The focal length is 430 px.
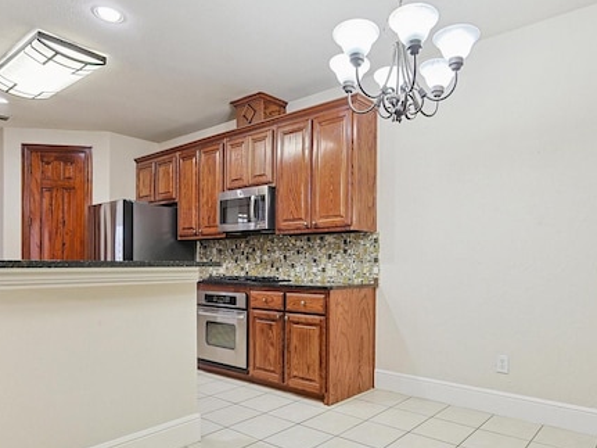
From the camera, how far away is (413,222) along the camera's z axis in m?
3.31

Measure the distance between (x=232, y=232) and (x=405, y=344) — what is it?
2.00 metres

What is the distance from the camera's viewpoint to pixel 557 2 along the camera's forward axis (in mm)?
2526

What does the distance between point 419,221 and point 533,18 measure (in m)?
1.55

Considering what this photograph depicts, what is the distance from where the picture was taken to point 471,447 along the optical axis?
225 centimetres

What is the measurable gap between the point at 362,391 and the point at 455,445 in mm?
1120

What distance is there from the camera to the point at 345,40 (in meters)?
1.94

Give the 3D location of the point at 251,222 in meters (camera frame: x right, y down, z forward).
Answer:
(-0.42, 0.00, 4.00)

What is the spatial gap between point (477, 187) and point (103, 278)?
242 cm

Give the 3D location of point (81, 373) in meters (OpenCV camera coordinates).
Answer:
(-1.01, 0.71, 2.10)

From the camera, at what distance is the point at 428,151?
3.25 metres

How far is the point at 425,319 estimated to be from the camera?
318cm

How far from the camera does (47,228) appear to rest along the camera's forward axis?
18.0 feet

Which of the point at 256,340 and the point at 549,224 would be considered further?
the point at 256,340

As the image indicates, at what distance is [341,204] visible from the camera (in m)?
3.37

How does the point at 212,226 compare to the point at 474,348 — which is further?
the point at 212,226

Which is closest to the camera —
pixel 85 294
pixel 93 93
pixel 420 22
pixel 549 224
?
pixel 420 22

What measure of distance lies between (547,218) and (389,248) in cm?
122

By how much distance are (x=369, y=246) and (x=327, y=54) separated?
155 cm

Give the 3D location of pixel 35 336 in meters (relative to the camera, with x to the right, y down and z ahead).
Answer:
(-1.14, 0.50, 1.97)

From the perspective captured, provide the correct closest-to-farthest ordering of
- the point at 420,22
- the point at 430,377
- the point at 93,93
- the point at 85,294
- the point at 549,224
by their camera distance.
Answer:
1. the point at 420,22
2. the point at 85,294
3. the point at 549,224
4. the point at 430,377
5. the point at 93,93

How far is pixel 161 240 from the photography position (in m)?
5.09

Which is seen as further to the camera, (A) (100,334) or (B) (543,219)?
(B) (543,219)
